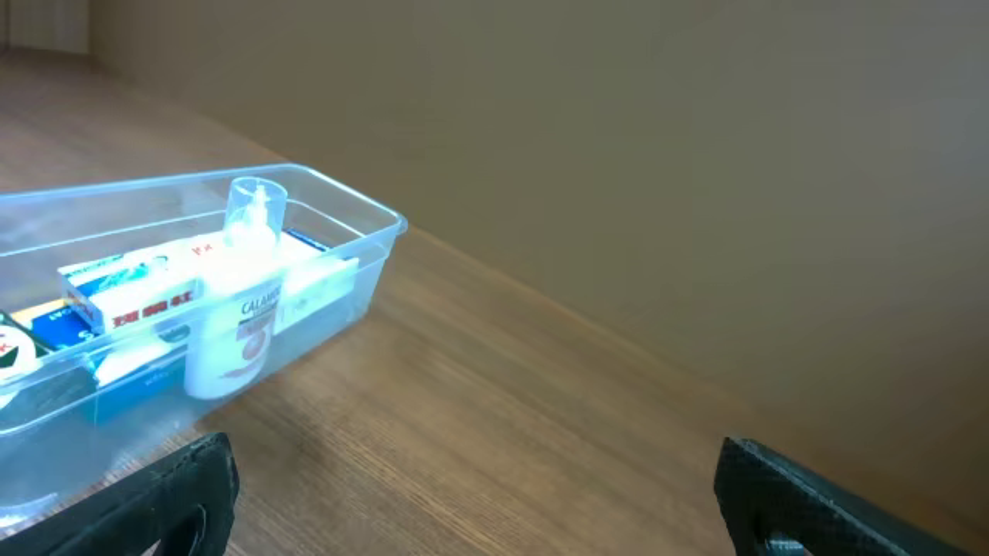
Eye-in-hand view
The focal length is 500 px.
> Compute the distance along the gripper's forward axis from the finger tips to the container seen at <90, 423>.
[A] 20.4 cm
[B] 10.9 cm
B
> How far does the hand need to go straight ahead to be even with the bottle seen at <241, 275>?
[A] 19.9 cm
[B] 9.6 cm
A
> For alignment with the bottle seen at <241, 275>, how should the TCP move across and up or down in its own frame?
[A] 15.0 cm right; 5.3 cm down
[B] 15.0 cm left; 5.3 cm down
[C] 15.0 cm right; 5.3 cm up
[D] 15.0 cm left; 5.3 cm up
B
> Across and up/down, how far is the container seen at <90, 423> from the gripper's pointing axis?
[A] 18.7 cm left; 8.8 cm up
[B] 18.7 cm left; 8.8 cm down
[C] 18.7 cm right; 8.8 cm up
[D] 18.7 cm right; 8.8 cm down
B
